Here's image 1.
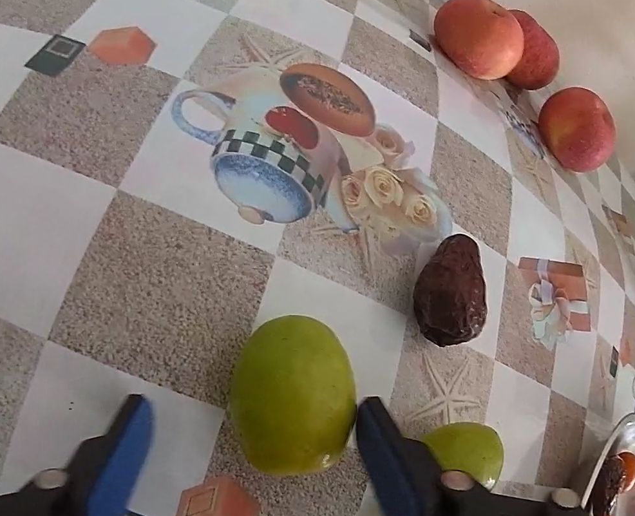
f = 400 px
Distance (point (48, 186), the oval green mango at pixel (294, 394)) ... 111 mm
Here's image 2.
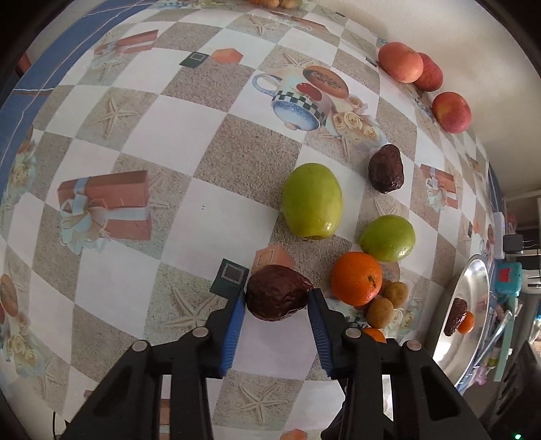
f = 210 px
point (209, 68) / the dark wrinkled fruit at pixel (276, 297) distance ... 194 mm
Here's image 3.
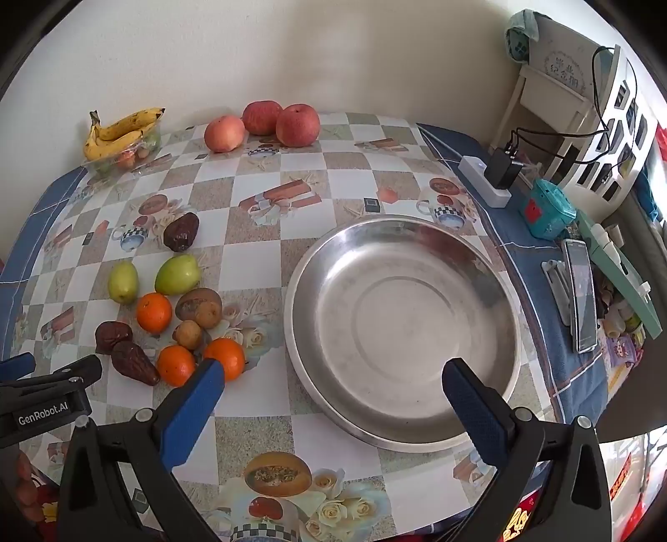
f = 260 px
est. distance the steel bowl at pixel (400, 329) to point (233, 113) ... 533 mm
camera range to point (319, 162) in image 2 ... 155 mm
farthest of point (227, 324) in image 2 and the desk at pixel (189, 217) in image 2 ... the desk at pixel (189, 217) in image 2
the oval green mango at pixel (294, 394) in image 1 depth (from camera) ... 100 mm
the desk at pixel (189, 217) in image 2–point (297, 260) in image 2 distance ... 79 mm
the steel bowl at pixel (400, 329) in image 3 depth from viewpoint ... 232 mm
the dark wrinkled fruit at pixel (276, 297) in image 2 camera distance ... 113 mm
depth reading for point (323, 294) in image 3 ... 239 mm
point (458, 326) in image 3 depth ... 237 mm
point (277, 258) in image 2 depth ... 140 mm
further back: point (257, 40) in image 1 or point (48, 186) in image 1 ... point (257, 40) in image 1
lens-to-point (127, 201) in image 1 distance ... 129 mm
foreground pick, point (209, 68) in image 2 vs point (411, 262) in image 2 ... point (209, 68) in image 2
